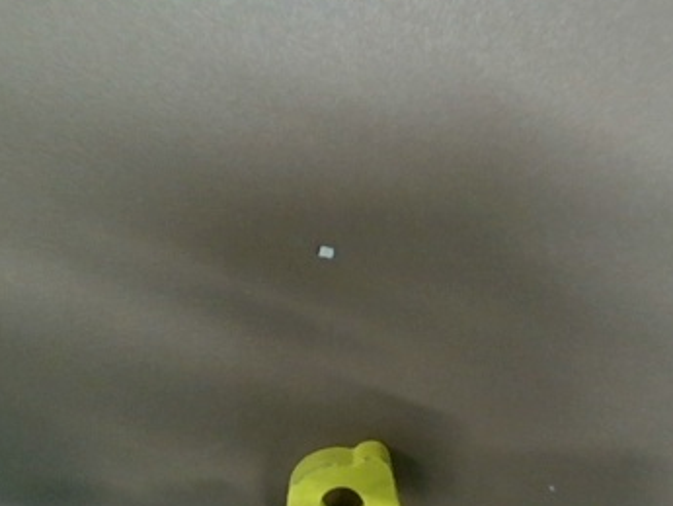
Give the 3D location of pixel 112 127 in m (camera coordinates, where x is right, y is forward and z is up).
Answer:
(-0.044, 0.157, 0.025)

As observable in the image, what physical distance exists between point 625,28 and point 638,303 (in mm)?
60

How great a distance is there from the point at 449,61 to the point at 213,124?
0.160ft

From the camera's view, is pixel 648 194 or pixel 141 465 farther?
pixel 141 465

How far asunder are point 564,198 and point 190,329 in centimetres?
8.5

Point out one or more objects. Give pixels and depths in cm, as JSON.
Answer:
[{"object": "yellow round-bowled letter", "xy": [342, 501], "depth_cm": 17.8}]

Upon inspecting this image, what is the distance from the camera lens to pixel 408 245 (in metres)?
0.161

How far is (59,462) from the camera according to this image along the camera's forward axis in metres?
0.178

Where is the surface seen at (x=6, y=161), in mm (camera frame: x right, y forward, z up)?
(-65, 160, 18)

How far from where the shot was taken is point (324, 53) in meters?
0.151

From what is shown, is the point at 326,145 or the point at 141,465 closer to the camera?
the point at 326,145

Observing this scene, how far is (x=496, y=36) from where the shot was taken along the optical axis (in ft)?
0.486

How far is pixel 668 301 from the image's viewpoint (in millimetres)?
162

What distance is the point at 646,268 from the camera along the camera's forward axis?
0.526ft

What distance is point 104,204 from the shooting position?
0.530 ft

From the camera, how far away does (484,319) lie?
16.5 cm
